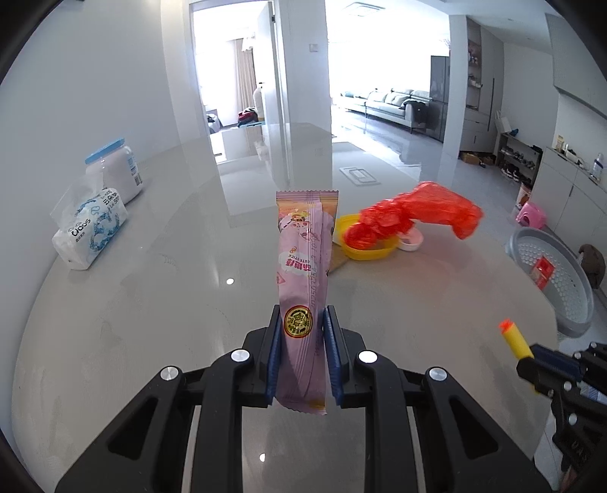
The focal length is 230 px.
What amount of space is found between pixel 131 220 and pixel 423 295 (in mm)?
513

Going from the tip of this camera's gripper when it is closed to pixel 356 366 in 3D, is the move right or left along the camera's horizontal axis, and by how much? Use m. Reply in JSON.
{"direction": "right", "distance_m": 0.019}

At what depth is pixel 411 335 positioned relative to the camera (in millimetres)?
183

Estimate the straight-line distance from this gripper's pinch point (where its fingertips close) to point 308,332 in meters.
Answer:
0.029

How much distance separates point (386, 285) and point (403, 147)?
11.278 ft

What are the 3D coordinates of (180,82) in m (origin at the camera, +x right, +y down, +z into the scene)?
(-1.073, -1.488, 1.386)

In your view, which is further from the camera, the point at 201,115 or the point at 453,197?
the point at 201,115

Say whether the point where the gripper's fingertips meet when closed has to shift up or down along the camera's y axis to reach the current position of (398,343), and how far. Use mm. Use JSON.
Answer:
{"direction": "down", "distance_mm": 43}

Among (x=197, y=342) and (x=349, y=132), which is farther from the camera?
(x=349, y=132)

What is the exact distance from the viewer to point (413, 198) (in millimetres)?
219

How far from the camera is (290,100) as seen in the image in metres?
1.813

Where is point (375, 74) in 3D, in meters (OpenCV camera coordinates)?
(1.777, -4.433, 4.283)

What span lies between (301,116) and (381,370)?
7.597 feet

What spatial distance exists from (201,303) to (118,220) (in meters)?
0.311

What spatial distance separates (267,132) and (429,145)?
11.388ft

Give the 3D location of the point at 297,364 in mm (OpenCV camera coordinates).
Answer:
(-3, 51, 98)

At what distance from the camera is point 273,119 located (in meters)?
2.365

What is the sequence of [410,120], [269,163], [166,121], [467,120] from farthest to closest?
[410,120] → [467,120] → [166,121] → [269,163]

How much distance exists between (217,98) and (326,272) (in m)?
5.917

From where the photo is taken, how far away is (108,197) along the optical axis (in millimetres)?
319

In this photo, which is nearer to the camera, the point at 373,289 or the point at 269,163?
the point at 373,289

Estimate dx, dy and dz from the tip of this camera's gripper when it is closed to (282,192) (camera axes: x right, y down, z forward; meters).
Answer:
(-0.014, -0.076, 0.021)

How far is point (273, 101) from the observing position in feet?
6.984

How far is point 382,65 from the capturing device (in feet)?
12.876

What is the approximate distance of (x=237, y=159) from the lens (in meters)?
0.564

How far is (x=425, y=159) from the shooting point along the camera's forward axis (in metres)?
2.604

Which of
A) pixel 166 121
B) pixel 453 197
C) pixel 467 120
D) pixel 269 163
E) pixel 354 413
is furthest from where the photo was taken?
pixel 467 120
